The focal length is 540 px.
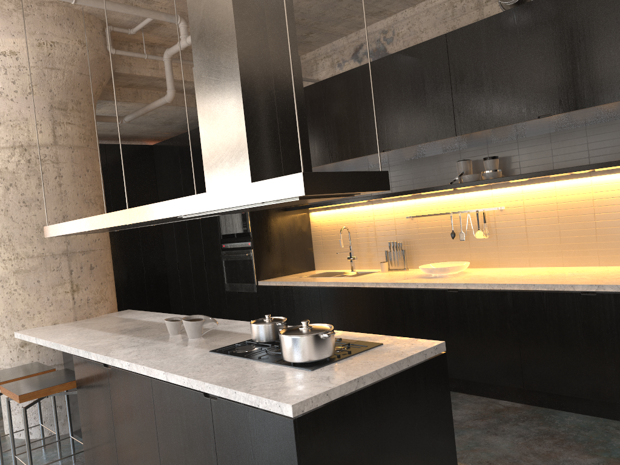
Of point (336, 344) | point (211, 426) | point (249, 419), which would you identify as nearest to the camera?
point (249, 419)

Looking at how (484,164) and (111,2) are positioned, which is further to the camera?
(484,164)

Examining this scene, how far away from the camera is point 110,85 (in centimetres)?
588

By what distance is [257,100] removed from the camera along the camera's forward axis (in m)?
2.50

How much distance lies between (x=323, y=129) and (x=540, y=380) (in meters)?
3.06

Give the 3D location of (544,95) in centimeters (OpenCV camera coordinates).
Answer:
(169, -99, 388)

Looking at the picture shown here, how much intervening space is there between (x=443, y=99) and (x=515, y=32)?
0.74 m

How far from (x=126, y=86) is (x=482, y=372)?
4716 mm

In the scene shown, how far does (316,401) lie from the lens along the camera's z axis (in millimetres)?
2005

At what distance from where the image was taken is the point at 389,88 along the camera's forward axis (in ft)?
15.9

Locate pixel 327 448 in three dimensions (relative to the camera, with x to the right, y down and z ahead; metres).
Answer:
(0.07, 0.82, 2.03)

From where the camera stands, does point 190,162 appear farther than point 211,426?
Yes

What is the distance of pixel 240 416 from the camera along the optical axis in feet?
7.10

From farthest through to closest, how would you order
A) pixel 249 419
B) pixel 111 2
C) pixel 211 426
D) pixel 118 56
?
pixel 118 56 > pixel 111 2 > pixel 211 426 > pixel 249 419

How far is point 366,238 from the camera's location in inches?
258

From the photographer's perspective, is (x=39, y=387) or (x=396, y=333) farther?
(x=396, y=333)

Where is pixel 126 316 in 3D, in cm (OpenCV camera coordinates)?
(-159, 73, 466)

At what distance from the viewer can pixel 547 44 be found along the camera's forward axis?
383cm

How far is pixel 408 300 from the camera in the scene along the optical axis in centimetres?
491

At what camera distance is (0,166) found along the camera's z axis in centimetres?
458

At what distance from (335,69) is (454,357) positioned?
12.6ft

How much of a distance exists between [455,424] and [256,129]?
2746mm

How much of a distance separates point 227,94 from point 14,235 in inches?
120
